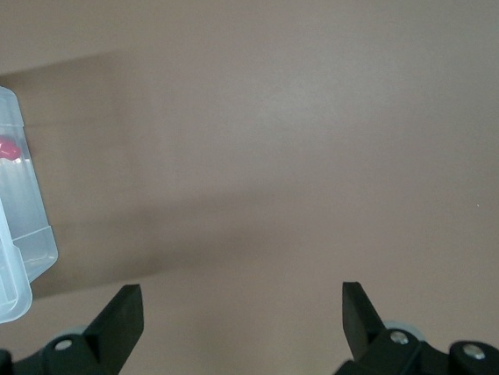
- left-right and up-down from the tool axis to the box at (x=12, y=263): Left by 32.8cm and down by 10.5cm.
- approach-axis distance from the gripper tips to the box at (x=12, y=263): 28.3cm.
